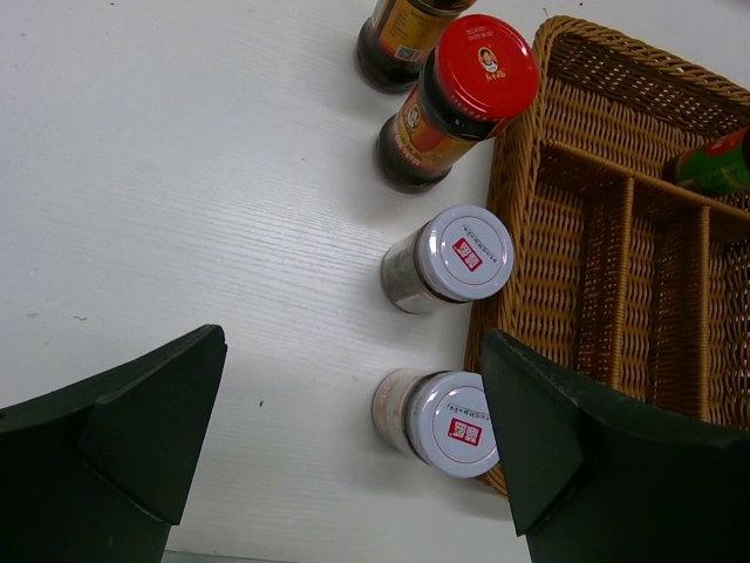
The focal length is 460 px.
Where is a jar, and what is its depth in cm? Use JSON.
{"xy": [481, 75], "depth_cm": 26.1}
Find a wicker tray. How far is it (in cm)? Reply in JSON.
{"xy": [645, 296], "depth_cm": 43.0}
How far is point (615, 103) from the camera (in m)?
0.454
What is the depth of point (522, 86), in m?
0.268
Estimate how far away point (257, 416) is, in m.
0.328
